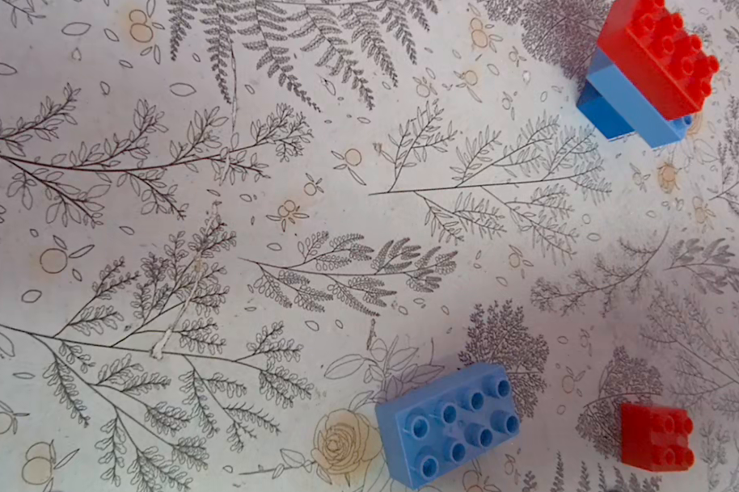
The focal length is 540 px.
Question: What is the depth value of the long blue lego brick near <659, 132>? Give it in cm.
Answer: 31.3 cm, roughly.

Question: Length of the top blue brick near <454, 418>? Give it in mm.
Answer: I'd guess 67 mm.

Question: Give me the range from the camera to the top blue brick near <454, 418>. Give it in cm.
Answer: Roughly 23.9 cm from the viewpoint.

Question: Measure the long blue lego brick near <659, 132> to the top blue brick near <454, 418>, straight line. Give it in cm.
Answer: Approximately 19.9 cm.

